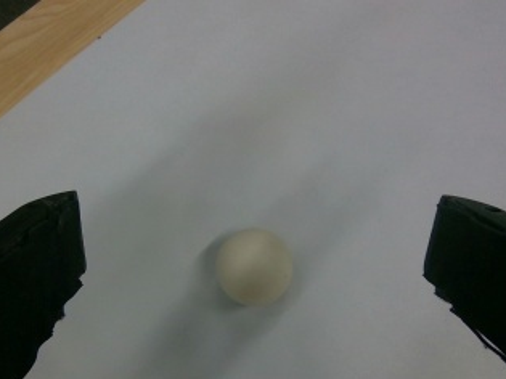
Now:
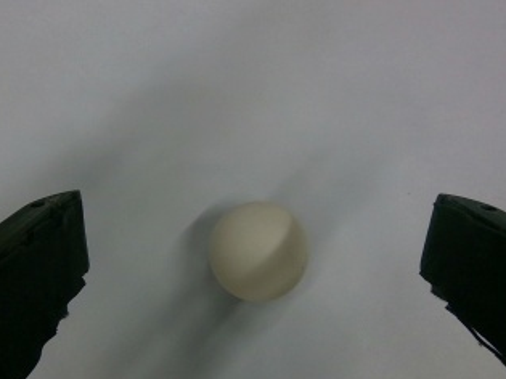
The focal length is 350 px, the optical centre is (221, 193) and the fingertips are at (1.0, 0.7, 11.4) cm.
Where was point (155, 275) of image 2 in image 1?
[172, 291]
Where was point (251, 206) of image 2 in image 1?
[247, 231]
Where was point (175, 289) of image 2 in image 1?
[189, 302]
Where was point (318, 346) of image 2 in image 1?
[310, 346]
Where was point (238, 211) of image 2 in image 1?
[237, 235]
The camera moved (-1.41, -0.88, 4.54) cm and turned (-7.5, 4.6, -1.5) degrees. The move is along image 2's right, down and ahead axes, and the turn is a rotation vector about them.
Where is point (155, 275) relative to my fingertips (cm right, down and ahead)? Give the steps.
Same point in image 1: (172, 291)
Lens distortion: small
With the camera's turn undone = (172, 291) rotated by (7.5, -4.6, 1.5) degrees = (143, 242)
Shift in y = 242 - 275 = -33 px
Pixels from centre = 242 - 193 = 49 px
Depth = (focal length * move down - pixels from centre * move ahead) / shift = (350 * (-0.88) - 49 * 4.54) / (-33) = (-308 - 222.46) / (-33) = -530.46 / (-33) = 16.1 cm
Right of the camera = (x - centre x) * depth / focal length = (155 - 221) * 16.1 / 350 = -3.0 cm
Down from the camera = (y - centre y) * depth / focal length = (275 - 193) * 16.1 / 350 = 3.8 cm
Offset = (right, down, depth) - fingertips = (-3.0, 3.8, 16.1) - (1.0, 0.7, 11.4) = (-4.0, 3.1, 4.7) cm
Between the fingers? no
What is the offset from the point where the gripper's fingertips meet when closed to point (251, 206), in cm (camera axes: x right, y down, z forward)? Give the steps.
Same point in image 1: (247, 231)
Lens distortion: small
With the camera's turn undone = (247, 231) rotated by (7.5, -4.6, 1.5) degrees = (218, 185)
Shift in x = 218 - 251 = -33 px
Pixels from centre = 218 - 221 = -3 px
Depth = (focal length * move right - pixels from centre * move ahead) / shift = (350 * (-1.41) - (-3) * 4.54) / (-33) = (-493.5 - (-13.62)) / (-33) = -479.88 / (-33) = 14.5 cm
Right of the camera = (x - centre x) * depth / focal length = (251 - 221) * 14.5 / 350 = 1.2 cm
Down from the camera = (y - centre y) * depth / focal length = (206 - 193) * 14.5 / 350 = 0.5 cm
Offset = (right, down, depth) - fingertips = (1.2, 0.5, 14.5) - (1.0, 0.7, 11.4) = (0.2, -0.2, 3.1) cm
Between the fingers? no
